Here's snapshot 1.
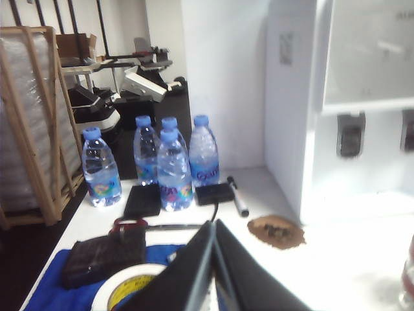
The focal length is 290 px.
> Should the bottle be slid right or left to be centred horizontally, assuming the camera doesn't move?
Right.
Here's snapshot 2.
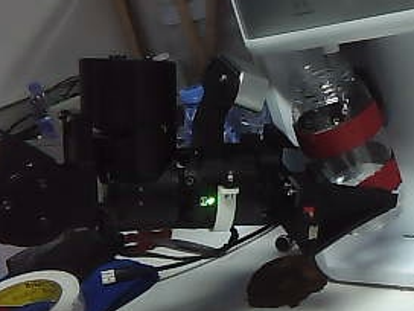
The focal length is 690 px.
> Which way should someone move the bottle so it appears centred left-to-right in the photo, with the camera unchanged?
Left.
